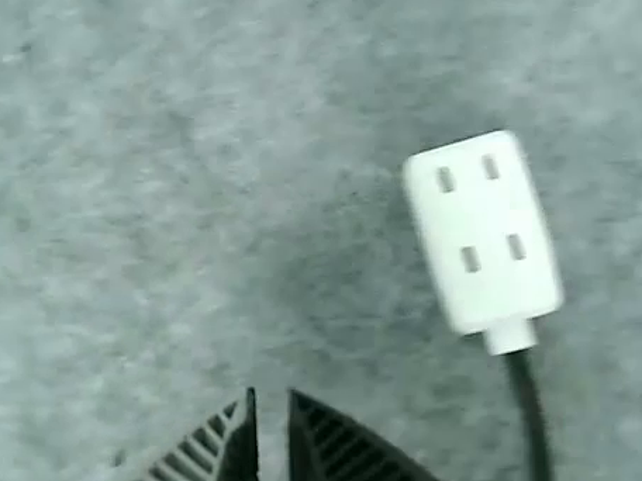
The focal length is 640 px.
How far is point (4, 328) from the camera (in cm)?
15.9
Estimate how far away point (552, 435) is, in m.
0.158
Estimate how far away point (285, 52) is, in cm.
15.8
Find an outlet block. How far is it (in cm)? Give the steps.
Location: (485, 231)
Endpoints: (457, 143), (508, 319)
Apparent size = sqrt((508 - 457)**2 + (319 - 143)**2) = 183 px
Physical size ~ 4.3 cm
Depth = focal length * physical size / apparent size = 640 * 4.3 / 183 = 15.0 cm
